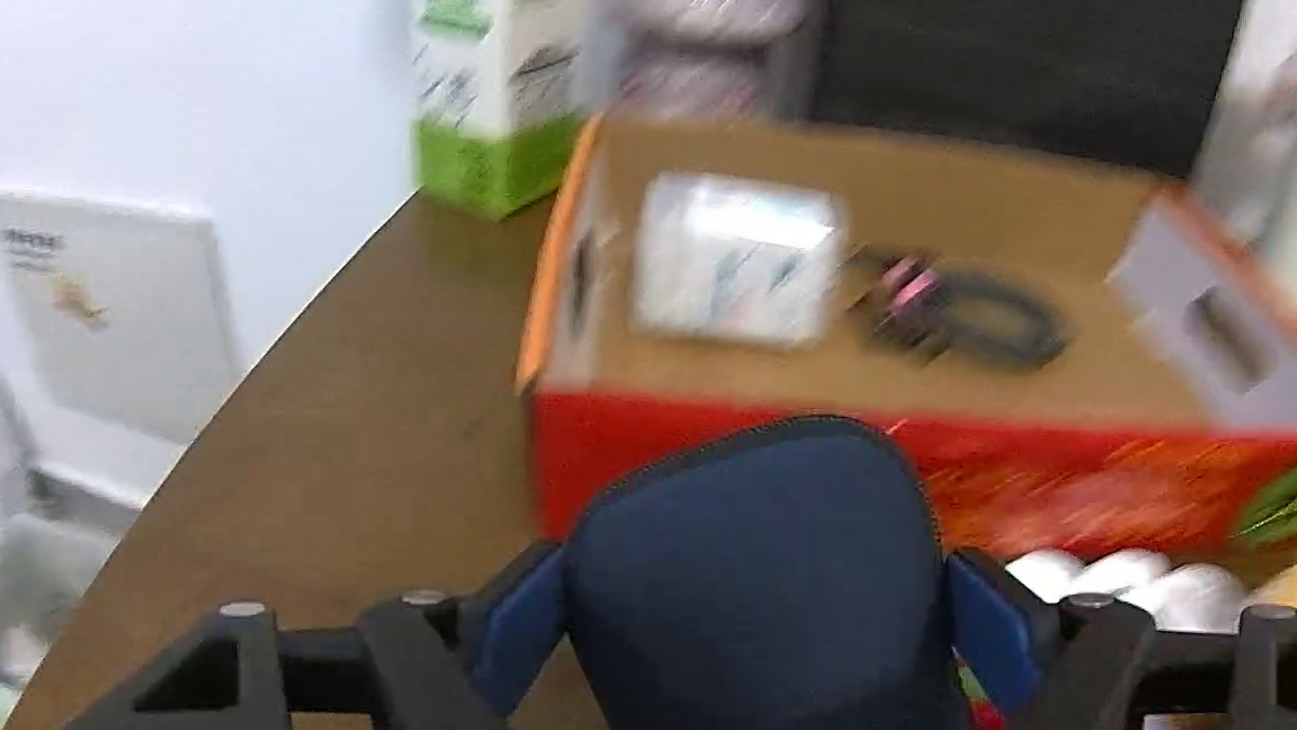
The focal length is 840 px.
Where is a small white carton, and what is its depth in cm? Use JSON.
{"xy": [739, 260], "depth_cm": 34.8}
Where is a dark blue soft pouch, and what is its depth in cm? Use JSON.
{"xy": [750, 533], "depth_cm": 12.9}
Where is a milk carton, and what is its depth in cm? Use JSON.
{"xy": [502, 24], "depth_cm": 39.0}
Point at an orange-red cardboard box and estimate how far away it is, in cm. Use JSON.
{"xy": [998, 465], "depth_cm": 25.4}
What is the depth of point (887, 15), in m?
0.467
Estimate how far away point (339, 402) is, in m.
0.311
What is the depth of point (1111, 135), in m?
0.492
